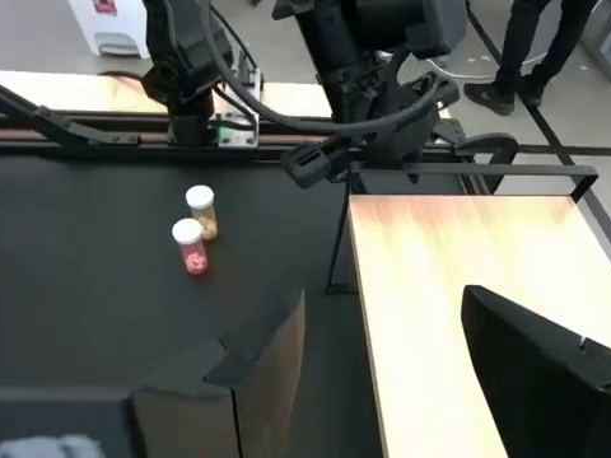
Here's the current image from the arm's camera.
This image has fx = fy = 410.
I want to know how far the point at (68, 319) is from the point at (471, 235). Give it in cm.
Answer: 37.3 cm
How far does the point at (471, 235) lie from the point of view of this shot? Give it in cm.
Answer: 30.4 cm
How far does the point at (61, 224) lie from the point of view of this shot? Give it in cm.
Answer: 47.7 cm
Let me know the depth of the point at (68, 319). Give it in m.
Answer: 0.407 m
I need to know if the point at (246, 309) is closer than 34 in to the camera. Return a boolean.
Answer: true
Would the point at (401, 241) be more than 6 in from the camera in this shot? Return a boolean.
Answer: true
